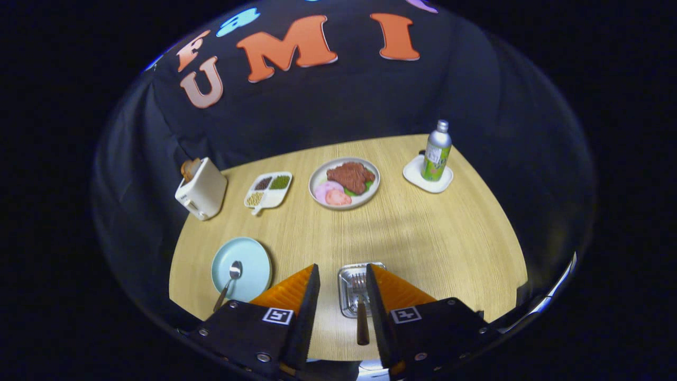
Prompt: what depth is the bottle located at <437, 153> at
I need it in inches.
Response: 14.8

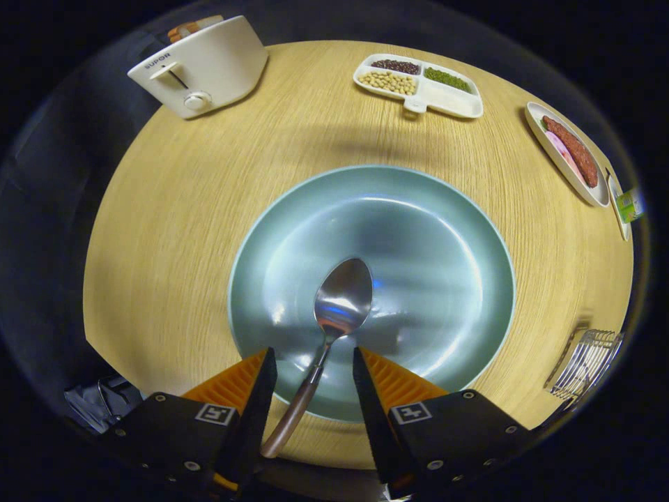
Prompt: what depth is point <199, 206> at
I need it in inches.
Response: 8.2

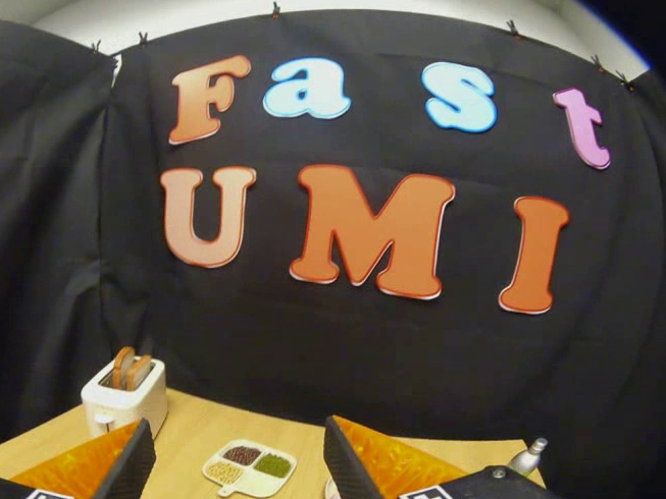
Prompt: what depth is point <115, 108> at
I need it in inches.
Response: 32.3

